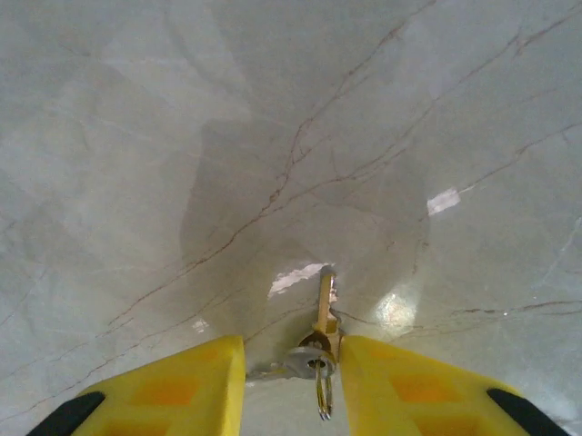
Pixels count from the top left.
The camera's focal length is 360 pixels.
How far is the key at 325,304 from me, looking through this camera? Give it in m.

0.084

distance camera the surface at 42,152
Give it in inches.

2.8

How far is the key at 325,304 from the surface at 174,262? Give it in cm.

3.6

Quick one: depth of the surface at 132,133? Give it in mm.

68

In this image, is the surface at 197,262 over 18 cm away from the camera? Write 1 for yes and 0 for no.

0

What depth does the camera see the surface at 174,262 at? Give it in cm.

8.2

